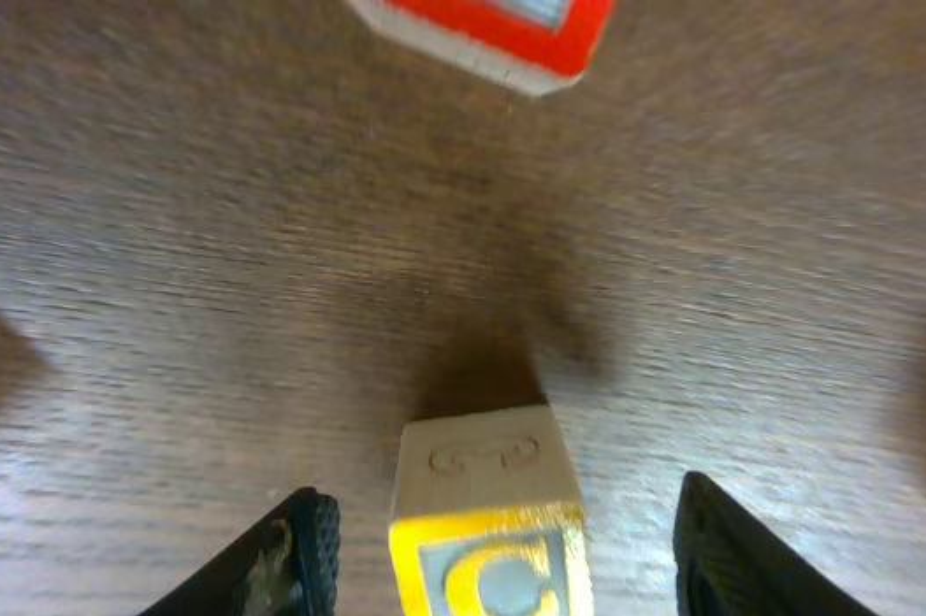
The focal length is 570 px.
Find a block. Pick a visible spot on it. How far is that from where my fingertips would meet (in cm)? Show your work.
Where the fingertips would meet: at (480, 518), depth ≈ 9.5 cm
Block: at (487, 541), depth ≈ 8.6 cm
Ahead = object depth - fingertip depth = 8.6 - 9.5 = -0.9 cm
Right of the fingertips ≈ 0.1 cm
Down from the fingertips ≈ 0.0 cm
Straight-line distance = sqrt(ahead^2 + right^2 + down^2) = sqrt((-0.9)^2 + 0.1^2 + 0.0^2) = 0.9 cm
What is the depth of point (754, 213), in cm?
10.4
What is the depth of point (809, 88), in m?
0.097
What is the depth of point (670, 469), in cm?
12.0
